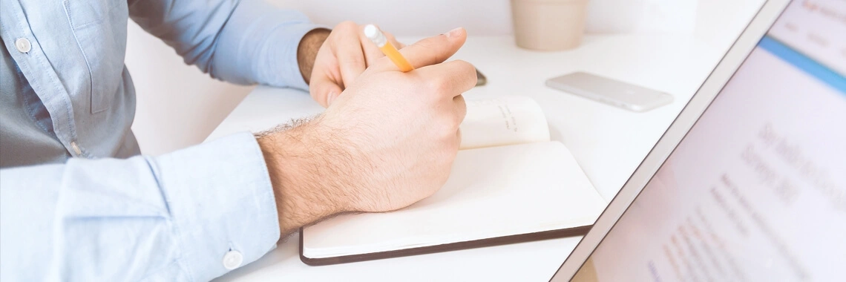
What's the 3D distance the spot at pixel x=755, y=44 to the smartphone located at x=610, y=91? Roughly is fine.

I get 14 inches.

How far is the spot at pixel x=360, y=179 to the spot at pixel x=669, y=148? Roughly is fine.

Roughly 7 inches.

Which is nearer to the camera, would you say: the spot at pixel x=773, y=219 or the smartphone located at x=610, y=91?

The spot at pixel x=773, y=219, it seems.

